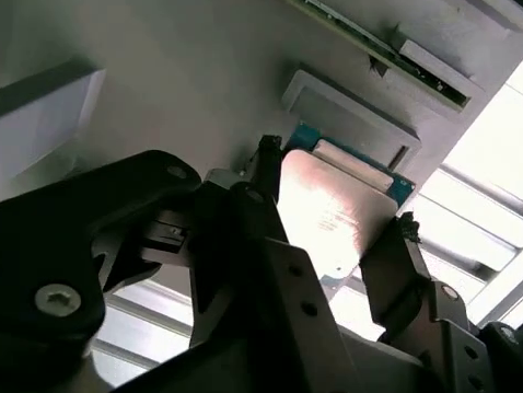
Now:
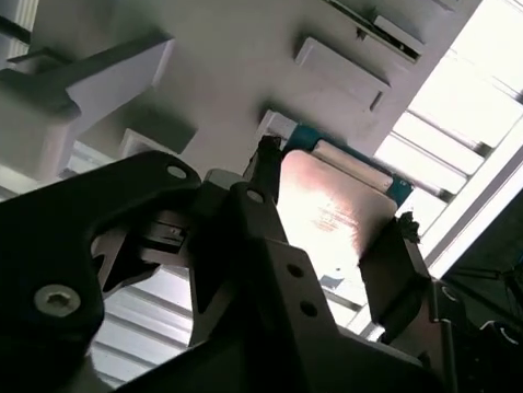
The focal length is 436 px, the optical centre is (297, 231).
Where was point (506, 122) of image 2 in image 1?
out of view
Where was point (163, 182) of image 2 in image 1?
on the gripper
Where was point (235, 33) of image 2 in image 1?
[192, 62]
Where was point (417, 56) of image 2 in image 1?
[464, 100]
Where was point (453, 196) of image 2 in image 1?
[496, 273]
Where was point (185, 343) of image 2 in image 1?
out of view
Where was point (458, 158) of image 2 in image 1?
[507, 226]
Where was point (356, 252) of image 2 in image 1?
moved
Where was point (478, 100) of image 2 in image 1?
out of view
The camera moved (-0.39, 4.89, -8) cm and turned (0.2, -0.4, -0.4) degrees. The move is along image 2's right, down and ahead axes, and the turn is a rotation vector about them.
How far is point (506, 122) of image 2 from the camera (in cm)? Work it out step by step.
Same point in image 1: out of view, so can't triangulate
Depth by eye ≈ 27.9 cm
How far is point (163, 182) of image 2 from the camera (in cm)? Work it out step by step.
Same point in image 1: it moves with the camera, so can't triangulate
Depth by eye ≈ 10.1 cm
